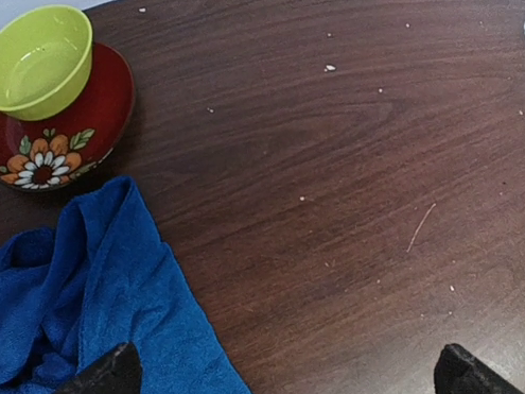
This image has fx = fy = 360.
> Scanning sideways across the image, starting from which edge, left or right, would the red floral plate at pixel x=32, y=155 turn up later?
Right.
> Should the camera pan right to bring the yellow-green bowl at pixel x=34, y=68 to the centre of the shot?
No.
